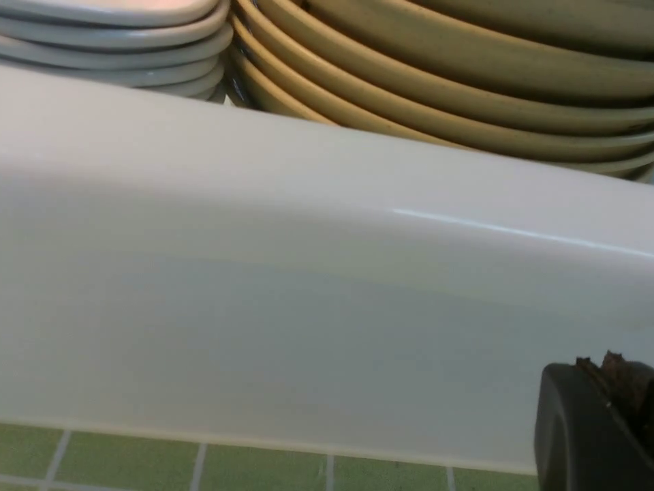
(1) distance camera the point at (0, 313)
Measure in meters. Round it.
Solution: I'd say 0.17 m.
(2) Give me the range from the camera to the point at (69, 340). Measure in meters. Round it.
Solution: Maybe 0.18 m.
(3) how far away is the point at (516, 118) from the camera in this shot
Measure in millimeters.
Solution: Roughly 211 mm from the viewpoint.
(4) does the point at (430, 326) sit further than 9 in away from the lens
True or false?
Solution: False.
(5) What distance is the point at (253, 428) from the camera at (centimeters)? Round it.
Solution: That's 22 cm.
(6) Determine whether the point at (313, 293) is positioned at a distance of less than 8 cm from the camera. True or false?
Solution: False.
